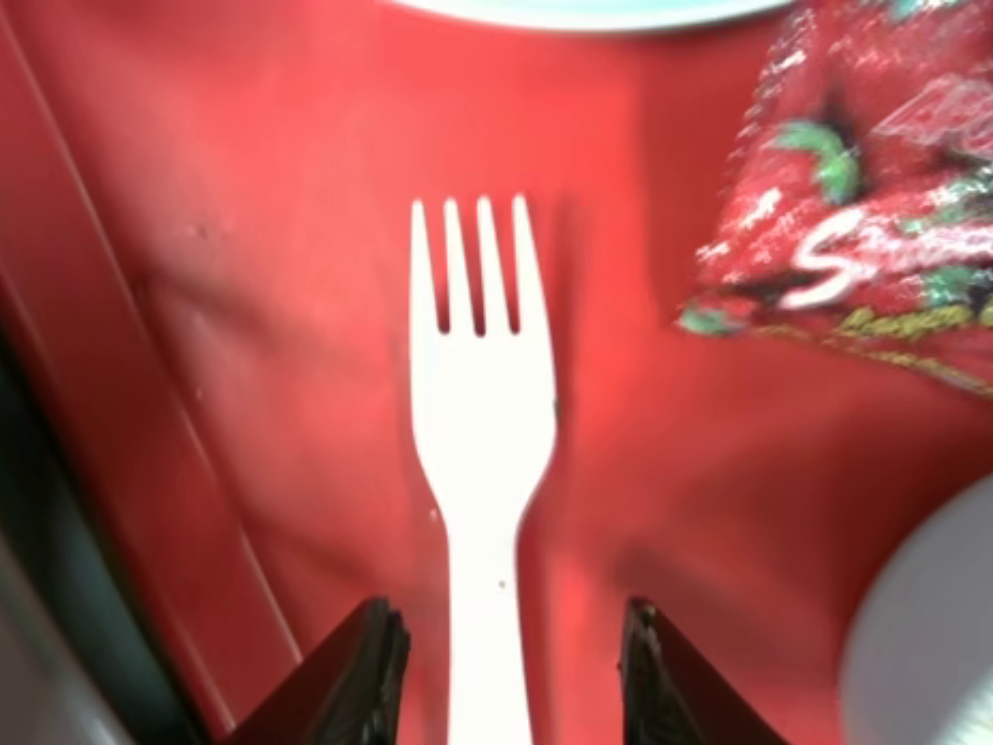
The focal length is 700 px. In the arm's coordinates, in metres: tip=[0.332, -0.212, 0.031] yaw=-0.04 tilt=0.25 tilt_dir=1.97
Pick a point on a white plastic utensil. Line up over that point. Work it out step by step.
White plastic utensil: at (480, 373)
Spot straight below the gripper: (526, 531)
Gap right in the image ≈ -0.008 m
Gap up in the image ≈ 0.030 m
Image right, in the arm's axes = (cos(yaw), sin(yaw)) = (cos(-0.04), sin(-0.04)) = (0.999, -0.040)
Image up, in the arm's axes = (-sin(yaw), cos(yaw)) = (0.040, 0.999)
Move = gap right × image right + gap up × image up = -0.008 × (0.999, -0.040) + 0.030 × (0.040, 0.999) = (-0.007, 0.030) m
Goal = tip + move = (0.332, -0.212) + (-0.007, 0.030) = (0.325, -0.182) m
Distance to move = √((-0.007)² + 0.030²) = 0.031 m
Lined up to begin with (within 0.02 m)? 0.031 ≥ 0.02, so no
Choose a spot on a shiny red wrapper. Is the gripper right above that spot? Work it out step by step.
Shiny red wrapper: at (955, 232)
Spot straight below the gripper: (526, 531)
Gap right in the image ≈ 0.063 m
Gap up in the image ≈ 0.055 m
Image right, in the arm's axes = (cos(yaw), sin(yaw)) = (cos(-0.04), sin(-0.04)) = (0.999, -0.040)
Image up, in the arm's axes = (-sin(yaw), cos(yaw)) = (0.040, 0.999)
Move = gap right × image right + gap up × image up = 0.063 × (0.999, -0.040) + 0.055 × (0.040, 0.999) = (0.065, 0.052) m
Goal = tip + move = (0.332, -0.212) + (0.065, 0.052) = (0.397, -0.160) m
Distance to move = √(0.065² + 0.052²) = 0.083 m
Lined up (within 0.02 m)? 0.083 ≥ 0.02, so no
